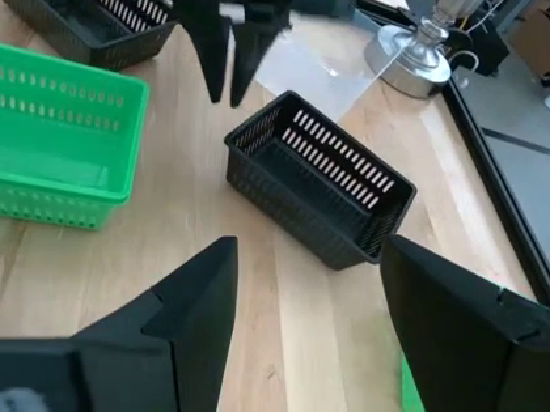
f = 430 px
1. Distance from the jaw tips to the black basket at (308, 174) along the approach axis?
a: 207 millimeters
b: 614 millimeters
c: 297 millimeters
d: 427 millimeters
c
